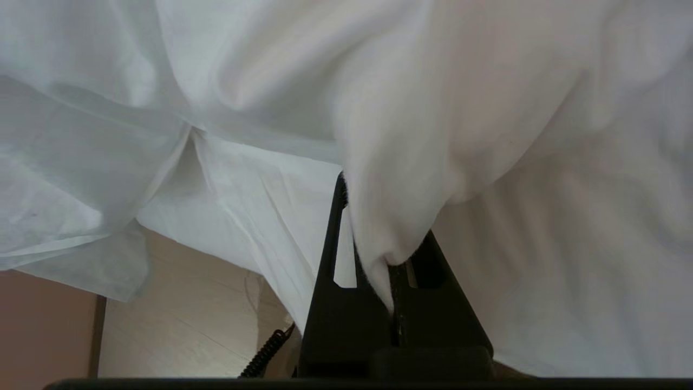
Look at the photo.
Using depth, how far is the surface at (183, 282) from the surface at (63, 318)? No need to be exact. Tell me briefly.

Straight line: 0.9 metres.

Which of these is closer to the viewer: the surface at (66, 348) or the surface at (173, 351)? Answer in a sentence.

That would be the surface at (173, 351).

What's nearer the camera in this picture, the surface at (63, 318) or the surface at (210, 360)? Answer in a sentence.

That would be the surface at (210, 360).

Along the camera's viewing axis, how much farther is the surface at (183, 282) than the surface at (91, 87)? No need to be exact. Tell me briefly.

Around 1.2 metres deeper.

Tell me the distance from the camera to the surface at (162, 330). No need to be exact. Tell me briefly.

About 1.5 metres.

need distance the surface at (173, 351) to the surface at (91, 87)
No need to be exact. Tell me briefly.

Looks like 1.6 metres.

